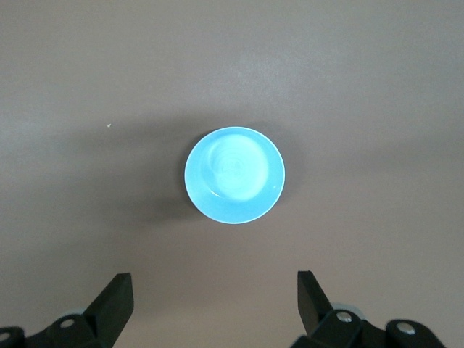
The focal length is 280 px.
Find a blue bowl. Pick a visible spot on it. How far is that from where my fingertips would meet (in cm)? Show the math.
Where the fingertips would meet: pixel (215, 277), depth ≈ 16.4 cm
Blue bowl: pixel (233, 175), depth ≈ 37.5 cm
Forward = object depth - fingertip depth = 37.5 - 16.4 = 21.1 cm
Right of the fingertips ≈ 1.1 cm
Down from the fingertips ≈ -6.0 cm
Total distance = √(forward² + right² + down²) = √(21.1² + 1.1² + (-6.0)²) = 22.0 cm
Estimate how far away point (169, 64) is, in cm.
34.4
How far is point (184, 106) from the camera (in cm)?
35.6
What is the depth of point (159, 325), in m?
0.43
